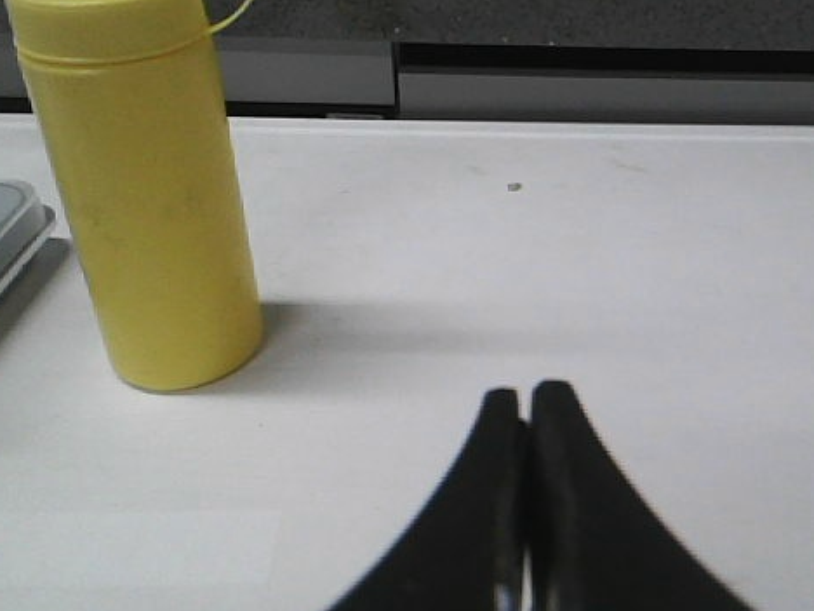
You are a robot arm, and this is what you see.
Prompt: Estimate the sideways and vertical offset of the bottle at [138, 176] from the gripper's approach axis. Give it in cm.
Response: Move 13.8 cm left and 2.0 cm down.

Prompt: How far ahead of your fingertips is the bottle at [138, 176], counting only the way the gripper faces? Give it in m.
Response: Roughly 0.183 m.

